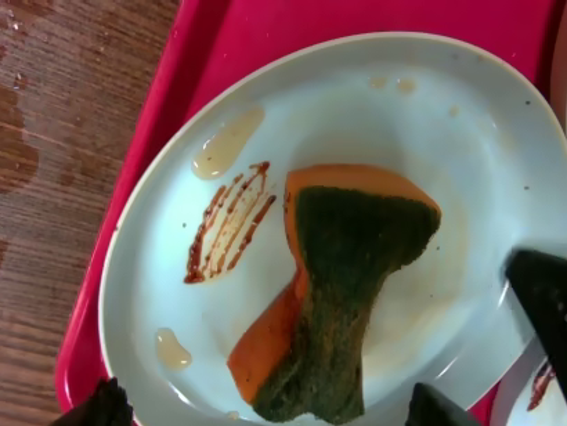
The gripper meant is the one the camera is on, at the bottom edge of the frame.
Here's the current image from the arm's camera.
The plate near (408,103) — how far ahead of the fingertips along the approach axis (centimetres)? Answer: about 9.3 centimetres
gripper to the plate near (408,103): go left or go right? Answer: right
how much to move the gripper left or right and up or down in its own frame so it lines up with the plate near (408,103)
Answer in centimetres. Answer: right: 4.9 centimetres / up: 5.0 centimetres
